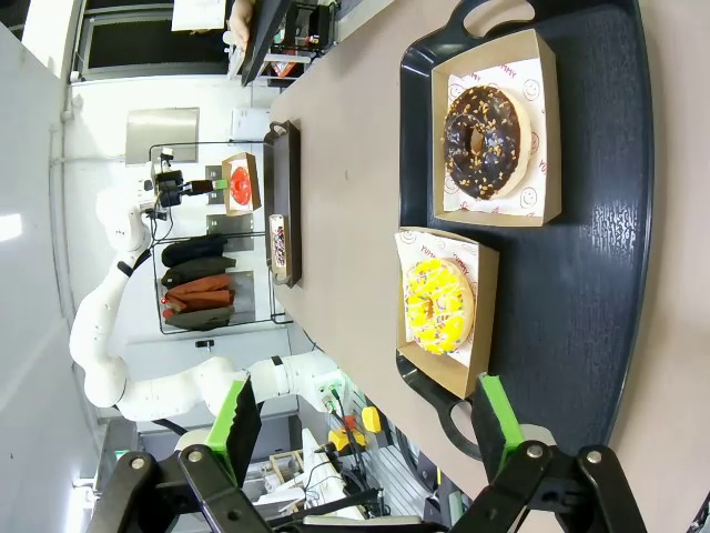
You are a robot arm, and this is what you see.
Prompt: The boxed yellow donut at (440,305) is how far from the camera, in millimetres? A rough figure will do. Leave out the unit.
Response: 371

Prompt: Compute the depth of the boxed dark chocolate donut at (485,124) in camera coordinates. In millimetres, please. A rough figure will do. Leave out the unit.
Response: 285

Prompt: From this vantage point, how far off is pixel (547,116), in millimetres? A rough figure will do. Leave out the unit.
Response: 251

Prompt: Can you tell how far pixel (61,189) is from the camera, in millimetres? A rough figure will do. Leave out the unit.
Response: 3178

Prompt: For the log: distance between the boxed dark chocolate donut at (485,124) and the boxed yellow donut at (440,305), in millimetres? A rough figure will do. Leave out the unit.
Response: 169

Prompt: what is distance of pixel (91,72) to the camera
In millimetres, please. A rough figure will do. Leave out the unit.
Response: 3177

